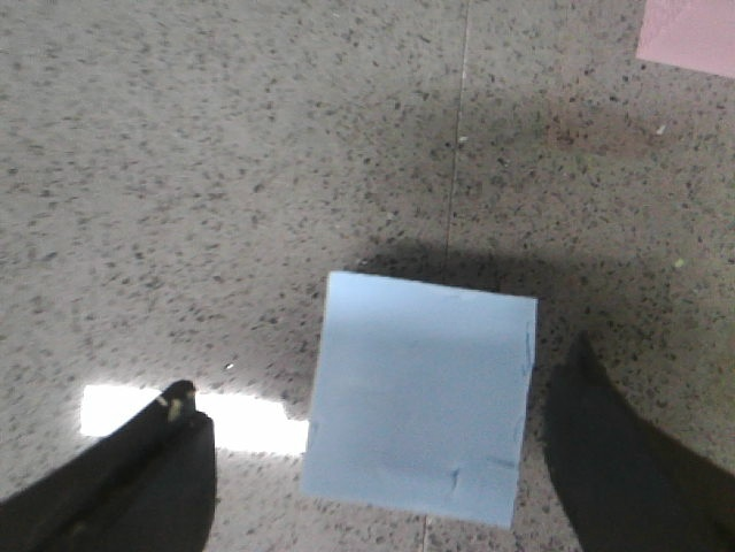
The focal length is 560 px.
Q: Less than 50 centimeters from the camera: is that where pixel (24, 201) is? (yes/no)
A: Yes.
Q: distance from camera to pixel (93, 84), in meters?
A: Approximately 0.224 meters.
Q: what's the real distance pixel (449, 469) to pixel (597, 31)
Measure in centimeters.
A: Approximately 17.6 centimeters.
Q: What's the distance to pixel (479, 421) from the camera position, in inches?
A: Approximately 6.1 inches.
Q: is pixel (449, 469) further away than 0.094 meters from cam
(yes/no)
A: Yes.
